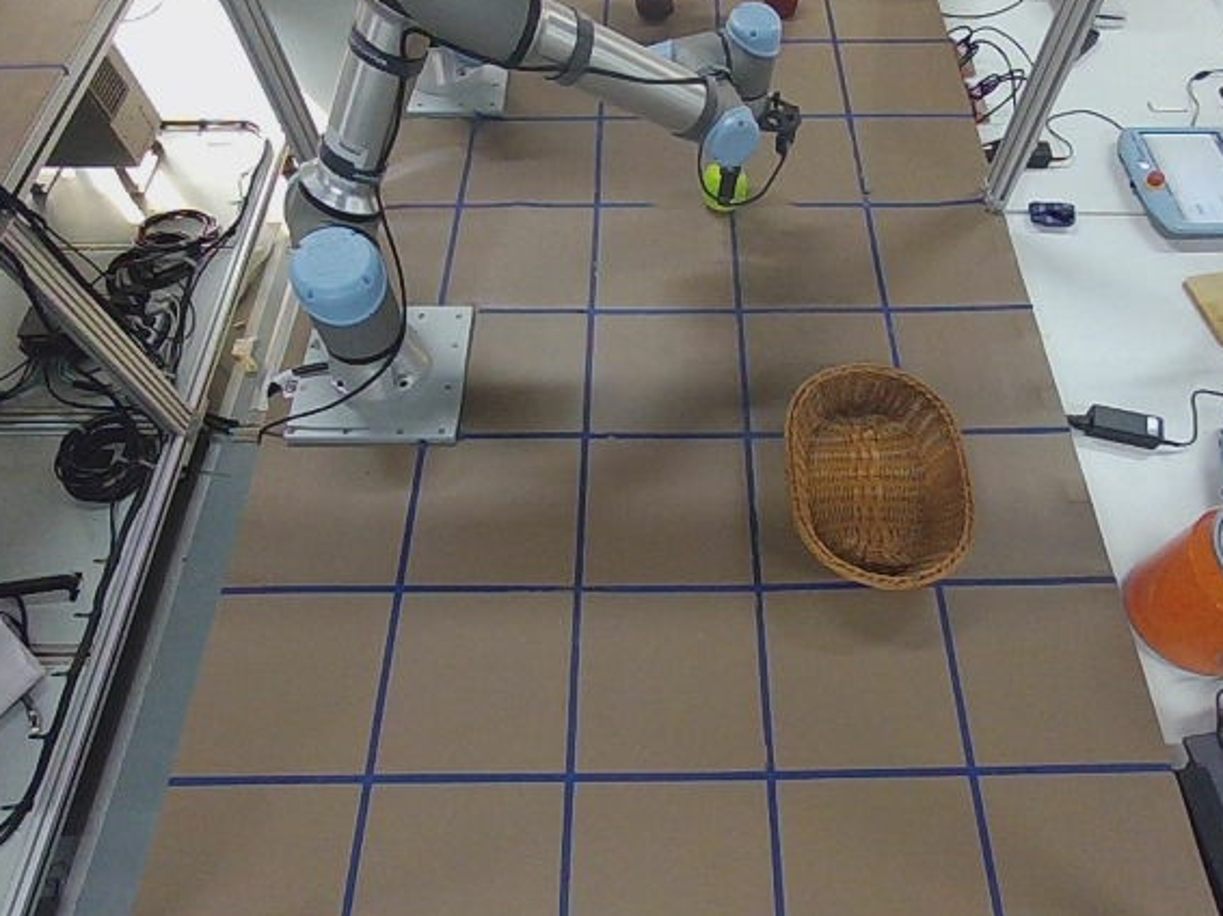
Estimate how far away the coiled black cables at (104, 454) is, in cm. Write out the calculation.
Physical span ≈ 22.4 cm
Edge pixels: (82, 497), (126, 410)
Span in pixels = √((126 − 82)² + (497 − 410)²) = 97 px
Focal length ≈ 800 px
Depth = focal length × physical span ÷ span in pixels = 800 × 22.4 ÷ 97 = 184.7 cm
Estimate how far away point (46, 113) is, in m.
1.529
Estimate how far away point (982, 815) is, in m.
0.920
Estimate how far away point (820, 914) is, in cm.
87.3
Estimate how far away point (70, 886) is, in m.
1.617
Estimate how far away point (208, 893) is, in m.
0.887
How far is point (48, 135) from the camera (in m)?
1.526
